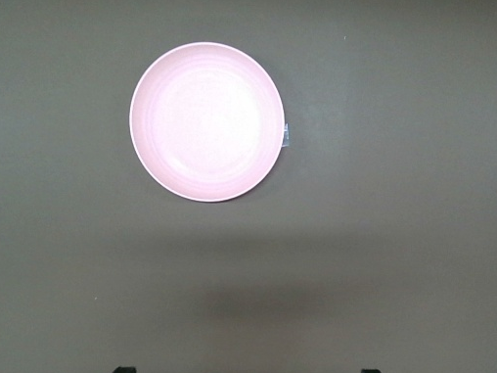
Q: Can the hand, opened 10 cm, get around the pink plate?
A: No
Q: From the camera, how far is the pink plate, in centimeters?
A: 50 cm
